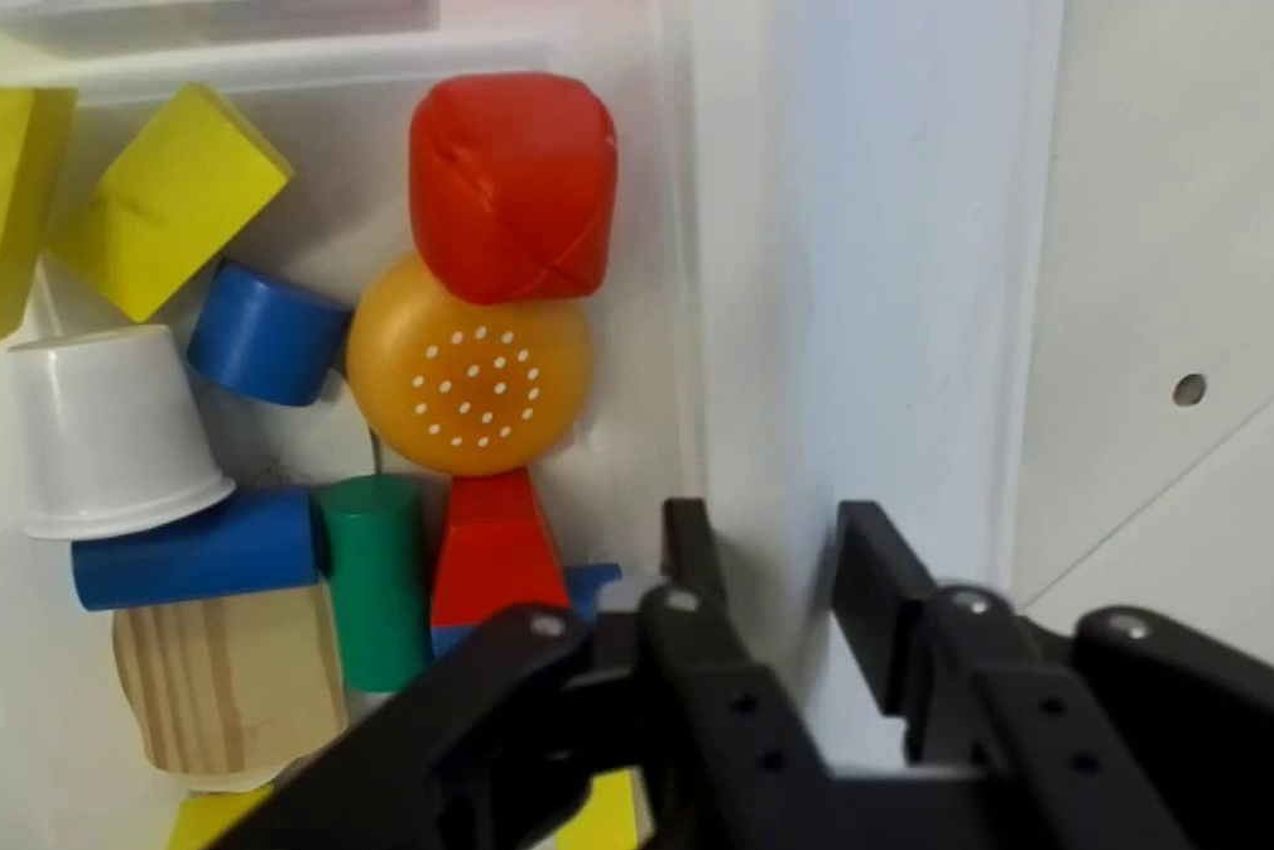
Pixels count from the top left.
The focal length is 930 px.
Q1. Pushing the green cylinder at (x=376, y=587) from its right side in the image, would it travel toward the edge or the middle of the photo?
A1. the edge

Q2. Would someone who claims the white cup lies right of the image centre be mistaken?
A2. yes

Q3. Suppose two grippers wait at opposite side edges of the image. Which one, left or right, has the longer reach to the green cylinder at (x=376, y=587)?
A3. right

Q4. Does hugging the right side of the frame give more or less clearance from the white cup than hugging the left side?
A4. more

Q5. Reading the photo as a north-up map, which of the green cylinder at (x=376, y=587) or the orange dome would you reach first when walking in from its southern edge?
A5. the green cylinder

